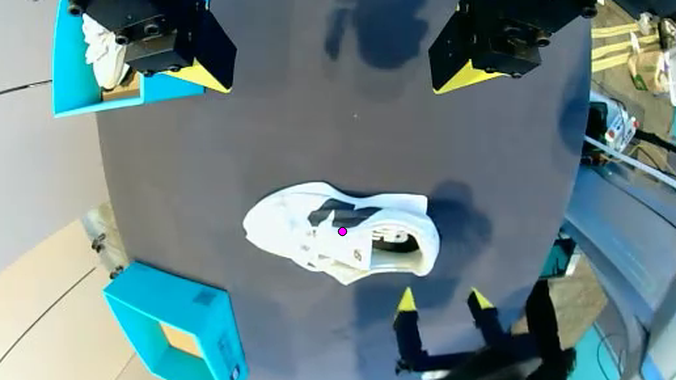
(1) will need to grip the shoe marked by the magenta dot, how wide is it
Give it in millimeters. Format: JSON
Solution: {"answer_mm": 123}
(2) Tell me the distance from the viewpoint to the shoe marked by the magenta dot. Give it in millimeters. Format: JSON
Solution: {"answer_mm": 338}
